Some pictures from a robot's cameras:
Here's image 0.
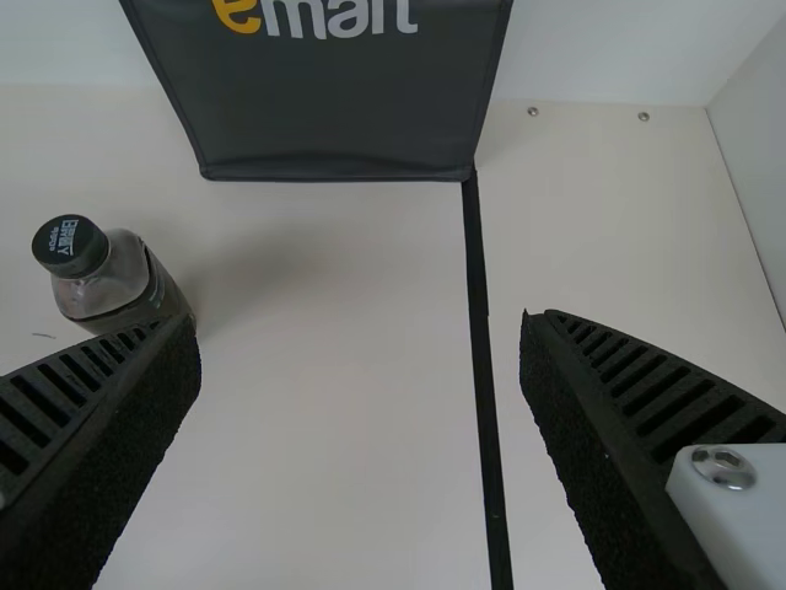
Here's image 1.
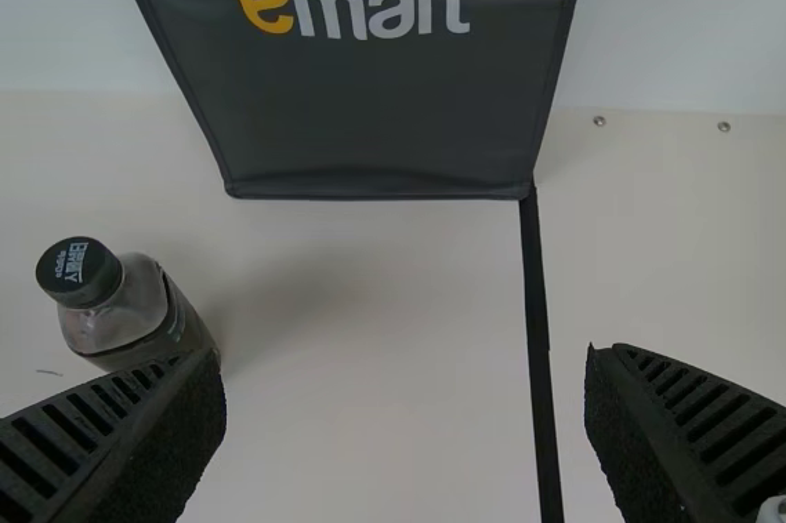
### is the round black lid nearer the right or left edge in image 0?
left

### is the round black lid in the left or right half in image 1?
left

